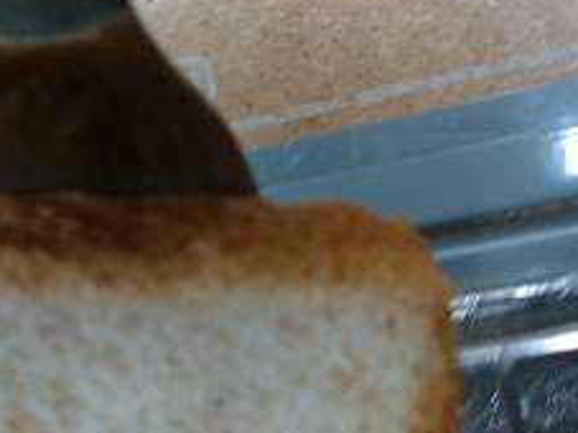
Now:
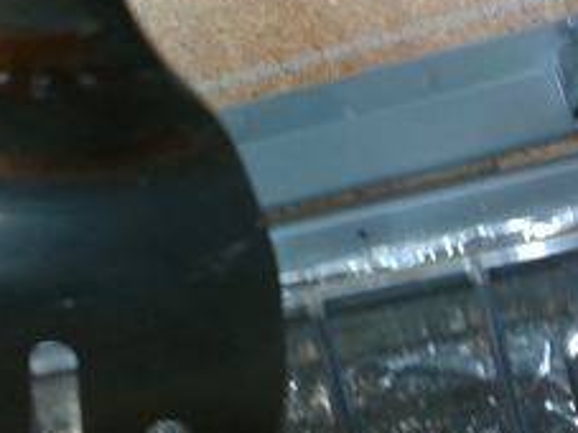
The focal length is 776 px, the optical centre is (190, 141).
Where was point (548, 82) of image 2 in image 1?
out of view
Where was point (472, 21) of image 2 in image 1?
out of view
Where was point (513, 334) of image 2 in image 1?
out of view
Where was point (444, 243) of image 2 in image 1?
out of view
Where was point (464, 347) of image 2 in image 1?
out of view
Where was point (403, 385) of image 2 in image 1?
out of view
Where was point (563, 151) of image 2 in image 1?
out of view
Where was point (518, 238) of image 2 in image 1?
out of view
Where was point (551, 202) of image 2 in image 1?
out of view
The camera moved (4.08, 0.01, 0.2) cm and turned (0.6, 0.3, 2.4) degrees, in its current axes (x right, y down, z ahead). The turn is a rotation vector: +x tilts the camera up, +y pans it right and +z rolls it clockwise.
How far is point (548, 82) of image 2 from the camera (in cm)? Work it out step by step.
Same point in image 1: out of view, so can't triangulate
Depth: about 14.6 cm
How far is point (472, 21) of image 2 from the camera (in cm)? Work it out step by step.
Same point in image 1: out of view, so can't triangulate
Depth: about 21.3 cm
